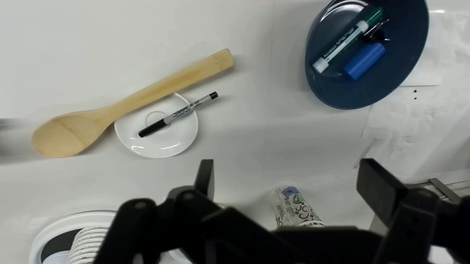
From this photo, how wide is the blue cylinder (inches)? A rough figure will do. 1
Please estimate how far the black-grey pen at (180,114) lies from the blue bowl at (345,96). (in inches) A rough figure will do. 10
Determine whether the wooden spoon or the plate is closer to the camera. wooden spoon
